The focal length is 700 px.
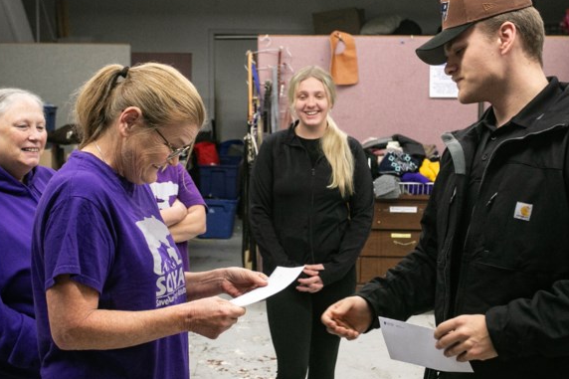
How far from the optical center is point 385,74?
580cm

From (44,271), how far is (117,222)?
0.49 feet

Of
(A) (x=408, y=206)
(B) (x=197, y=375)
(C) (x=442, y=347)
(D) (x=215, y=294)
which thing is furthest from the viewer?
(A) (x=408, y=206)

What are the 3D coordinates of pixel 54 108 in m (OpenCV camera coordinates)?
(-1.93, -0.67, 5.91)

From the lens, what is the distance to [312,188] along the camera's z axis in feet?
8.46

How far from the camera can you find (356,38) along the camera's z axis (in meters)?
5.82

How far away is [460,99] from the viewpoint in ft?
4.60

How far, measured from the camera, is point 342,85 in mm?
5817

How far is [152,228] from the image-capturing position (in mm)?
1359

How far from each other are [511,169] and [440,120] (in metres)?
4.74

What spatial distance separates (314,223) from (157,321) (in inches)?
54.9

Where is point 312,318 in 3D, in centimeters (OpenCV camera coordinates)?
(10, 47, 254)

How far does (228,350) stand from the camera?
4.07m

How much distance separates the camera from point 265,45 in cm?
562

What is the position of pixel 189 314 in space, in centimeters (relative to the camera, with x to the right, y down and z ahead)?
(-17, 22, 122)

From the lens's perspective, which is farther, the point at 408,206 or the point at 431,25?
the point at 431,25

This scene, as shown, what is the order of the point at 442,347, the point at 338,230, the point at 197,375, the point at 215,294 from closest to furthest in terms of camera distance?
the point at 442,347
the point at 215,294
the point at 338,230
the point at 197,375

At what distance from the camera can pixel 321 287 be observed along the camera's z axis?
2424mm

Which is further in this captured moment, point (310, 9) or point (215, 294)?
point (310, 9)

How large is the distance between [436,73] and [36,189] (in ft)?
14.2

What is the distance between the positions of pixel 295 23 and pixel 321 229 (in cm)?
750

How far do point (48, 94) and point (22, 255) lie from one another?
16.6ft

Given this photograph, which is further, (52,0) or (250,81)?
(52,0)
